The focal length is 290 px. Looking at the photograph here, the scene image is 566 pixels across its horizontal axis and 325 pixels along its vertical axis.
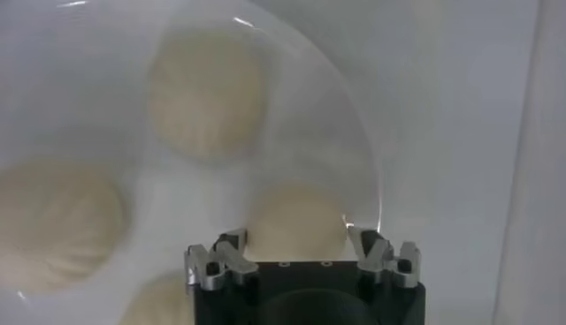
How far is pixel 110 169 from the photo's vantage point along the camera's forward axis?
234 mm

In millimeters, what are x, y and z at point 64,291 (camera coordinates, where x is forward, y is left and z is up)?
(233, 178, -101)

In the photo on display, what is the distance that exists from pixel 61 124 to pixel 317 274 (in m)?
0.225

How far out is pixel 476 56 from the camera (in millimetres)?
283

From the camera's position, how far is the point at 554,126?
0.958 ft

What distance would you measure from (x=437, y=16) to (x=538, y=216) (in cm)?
23.0

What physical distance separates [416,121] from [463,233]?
13.4 centimetres

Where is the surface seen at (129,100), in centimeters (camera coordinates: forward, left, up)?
(23.4, 12.6, 5.3)

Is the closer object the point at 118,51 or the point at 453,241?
the point at 118,51

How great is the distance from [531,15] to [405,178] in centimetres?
21.6

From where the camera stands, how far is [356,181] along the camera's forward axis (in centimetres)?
25.9

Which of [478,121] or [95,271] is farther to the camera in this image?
[478,121]

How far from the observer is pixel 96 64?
0.196 meters

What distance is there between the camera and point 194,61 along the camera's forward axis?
20.6cm

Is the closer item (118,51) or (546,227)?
(118,51)

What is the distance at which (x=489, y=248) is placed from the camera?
0.318 metres

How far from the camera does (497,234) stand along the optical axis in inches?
12.57

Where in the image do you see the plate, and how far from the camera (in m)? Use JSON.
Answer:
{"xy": [355, 132], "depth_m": 0.252}
